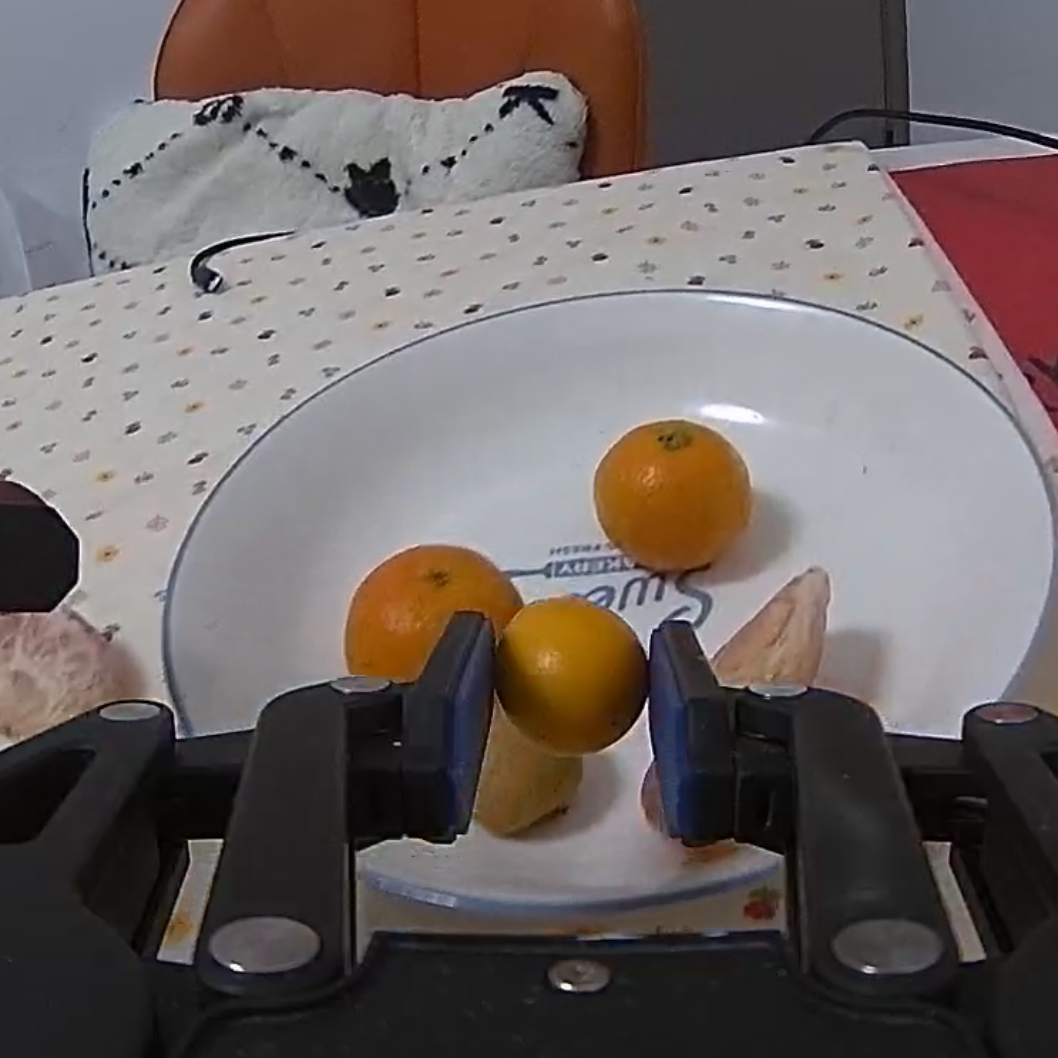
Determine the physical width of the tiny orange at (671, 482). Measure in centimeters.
3.8 cm.
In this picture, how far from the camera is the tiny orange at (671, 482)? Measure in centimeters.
25.5 cm.
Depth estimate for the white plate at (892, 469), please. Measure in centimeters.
26.6 cm.
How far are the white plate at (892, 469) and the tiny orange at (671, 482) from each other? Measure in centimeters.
6.0 cm.
